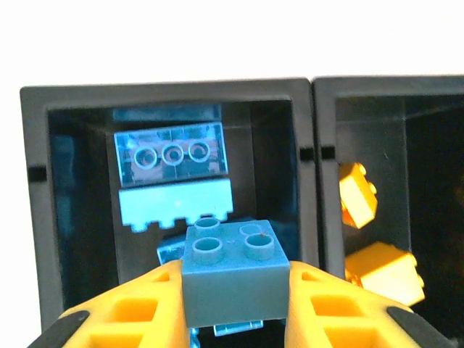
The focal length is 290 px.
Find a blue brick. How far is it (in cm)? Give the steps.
Position in the image: (234, 278)
Edges: (182, 272), (288, 272)
Size in pixels = 288 - 182 = 106 px
Physical size ≈ 3.1 cm
Depth = focal length · physical size / size in pixels = 290 · 3.1 / 106 = 8.5 cm
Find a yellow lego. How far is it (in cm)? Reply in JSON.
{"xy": [382, 268], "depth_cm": 18.5}
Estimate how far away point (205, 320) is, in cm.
8.5
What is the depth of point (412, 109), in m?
0.185
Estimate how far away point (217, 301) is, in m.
0.083
